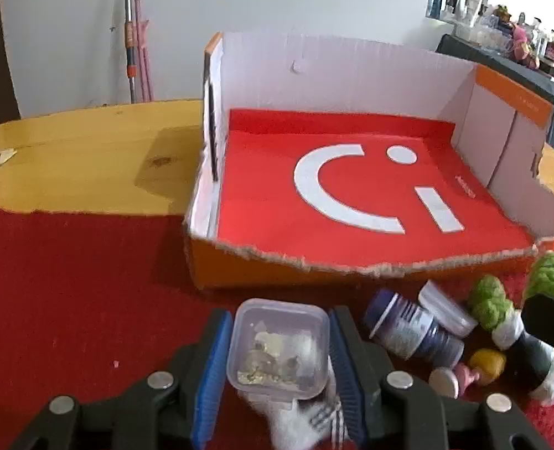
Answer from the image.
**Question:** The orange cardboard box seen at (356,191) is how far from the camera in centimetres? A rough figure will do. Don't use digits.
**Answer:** twenty-eight centimetres

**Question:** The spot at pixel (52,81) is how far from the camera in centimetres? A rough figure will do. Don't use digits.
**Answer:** one hundred ten centimetres

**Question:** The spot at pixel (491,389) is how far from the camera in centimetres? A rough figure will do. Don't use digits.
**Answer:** fifteen centimetres

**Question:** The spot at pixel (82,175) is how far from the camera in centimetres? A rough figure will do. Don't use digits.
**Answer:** twenty-nine centimetres

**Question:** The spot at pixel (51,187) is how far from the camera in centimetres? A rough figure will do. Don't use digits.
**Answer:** twenty-seven centimetres

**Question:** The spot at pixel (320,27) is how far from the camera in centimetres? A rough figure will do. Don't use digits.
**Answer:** one hundred eleven centimetres

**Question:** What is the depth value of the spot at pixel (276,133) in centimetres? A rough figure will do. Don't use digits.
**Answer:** thirty-four centimetres

